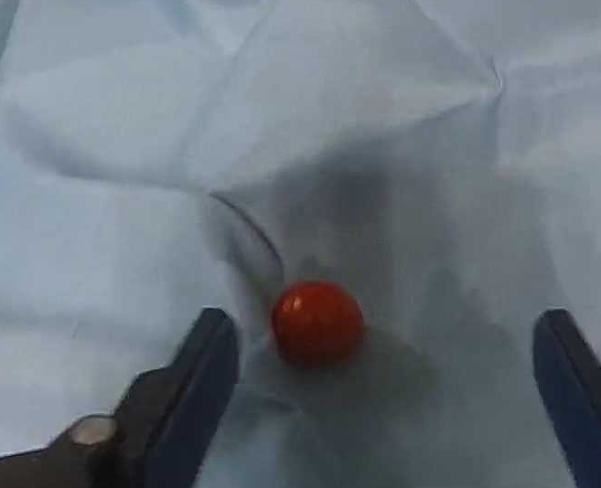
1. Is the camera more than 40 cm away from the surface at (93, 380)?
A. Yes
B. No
B.
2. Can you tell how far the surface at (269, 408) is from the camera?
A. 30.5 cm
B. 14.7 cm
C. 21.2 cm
B.
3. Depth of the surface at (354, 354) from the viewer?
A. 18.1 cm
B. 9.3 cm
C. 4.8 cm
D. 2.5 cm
A.
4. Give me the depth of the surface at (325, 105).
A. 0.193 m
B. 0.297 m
A.
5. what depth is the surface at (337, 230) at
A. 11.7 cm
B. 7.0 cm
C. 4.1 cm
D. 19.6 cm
D.
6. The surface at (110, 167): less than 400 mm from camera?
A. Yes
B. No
A.
